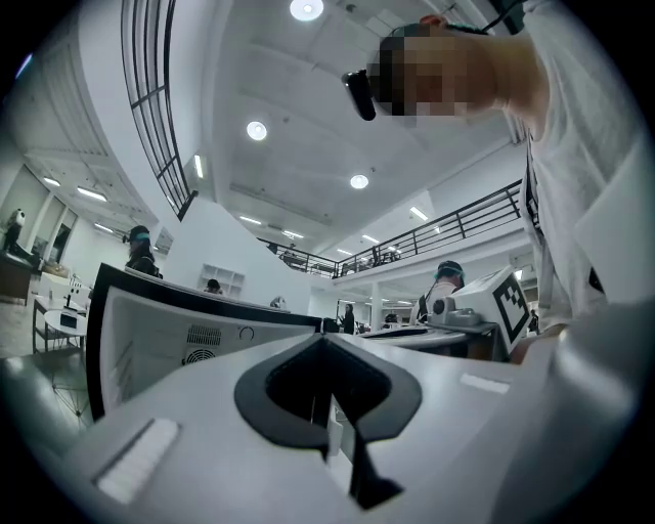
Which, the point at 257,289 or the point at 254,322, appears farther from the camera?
the point at 257,289

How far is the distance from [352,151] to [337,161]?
1.930 ft

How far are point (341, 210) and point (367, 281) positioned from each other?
3306 mm

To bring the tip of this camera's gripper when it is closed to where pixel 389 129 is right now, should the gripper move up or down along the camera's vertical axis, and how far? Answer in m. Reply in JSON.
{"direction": "up", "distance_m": 3.655}

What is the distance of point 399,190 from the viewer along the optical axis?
5137 mm

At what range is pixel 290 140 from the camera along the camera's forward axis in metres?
4.046

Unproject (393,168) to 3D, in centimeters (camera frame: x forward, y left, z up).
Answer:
(441.6, -230.3, 293.3)

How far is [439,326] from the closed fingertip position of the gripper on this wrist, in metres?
0.128

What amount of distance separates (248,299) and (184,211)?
3.150 meters

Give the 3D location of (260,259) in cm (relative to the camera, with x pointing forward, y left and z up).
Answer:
(411.2, 176.6, -6.9)

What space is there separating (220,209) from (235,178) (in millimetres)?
2316

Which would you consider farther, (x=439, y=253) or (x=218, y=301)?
(x=439, y=253)

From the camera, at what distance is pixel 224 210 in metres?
4.050

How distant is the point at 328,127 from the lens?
142.85 inches

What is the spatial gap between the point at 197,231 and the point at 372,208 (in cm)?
624.5

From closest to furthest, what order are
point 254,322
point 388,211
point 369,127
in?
point 254,322 → point 369,127 → point 388,211

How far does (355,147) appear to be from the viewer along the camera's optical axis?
408.4cm

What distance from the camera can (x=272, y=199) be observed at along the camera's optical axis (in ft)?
20.854

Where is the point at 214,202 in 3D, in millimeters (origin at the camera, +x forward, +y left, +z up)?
(5707, 4787, 2407)

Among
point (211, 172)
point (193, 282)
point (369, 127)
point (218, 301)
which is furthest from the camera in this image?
point (211, 172)

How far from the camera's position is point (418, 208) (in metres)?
5.727

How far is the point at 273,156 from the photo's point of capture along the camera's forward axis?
14.837ft

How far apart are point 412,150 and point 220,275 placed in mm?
6467

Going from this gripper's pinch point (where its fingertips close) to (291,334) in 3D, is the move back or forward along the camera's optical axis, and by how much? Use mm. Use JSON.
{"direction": "forward", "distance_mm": 258}

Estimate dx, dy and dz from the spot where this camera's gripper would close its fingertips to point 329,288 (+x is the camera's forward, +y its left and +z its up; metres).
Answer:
(6.406, -0.217, -1.288)

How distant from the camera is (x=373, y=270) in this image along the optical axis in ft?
16.149

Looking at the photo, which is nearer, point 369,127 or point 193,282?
point 193,282
